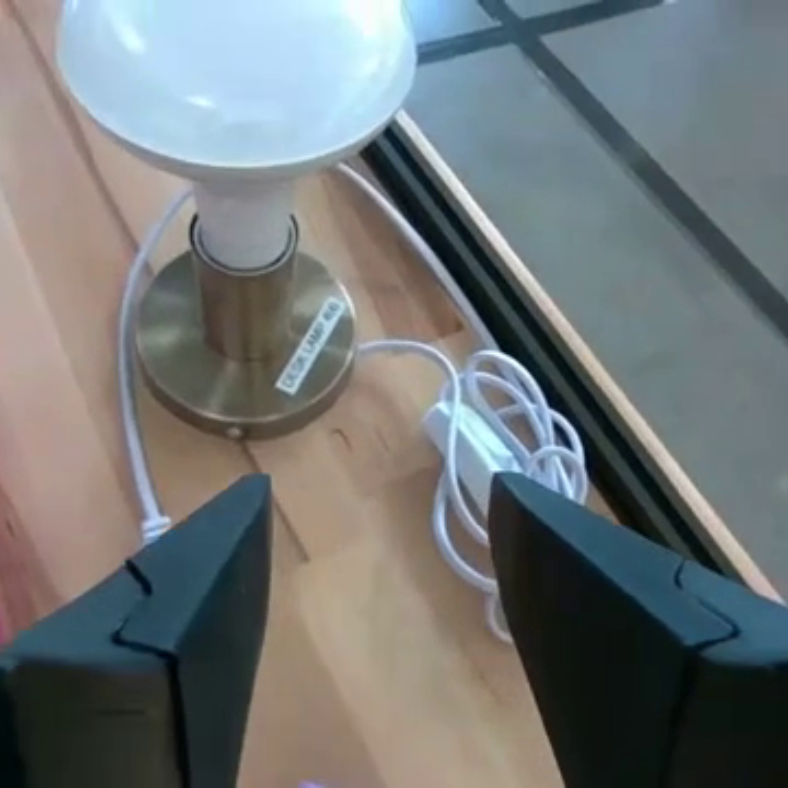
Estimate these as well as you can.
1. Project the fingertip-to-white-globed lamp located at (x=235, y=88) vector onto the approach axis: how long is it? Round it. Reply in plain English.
The approach depth from the fingertips to the white-globed lamp located at (x=235, y=88) is about 4 inches.
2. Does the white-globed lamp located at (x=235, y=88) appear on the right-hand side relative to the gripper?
Nope
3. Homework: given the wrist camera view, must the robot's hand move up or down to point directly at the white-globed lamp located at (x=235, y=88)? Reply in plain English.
To be aimed dead at the white-globed lamp located at (x=235, y=88), I should move in my camera view up.
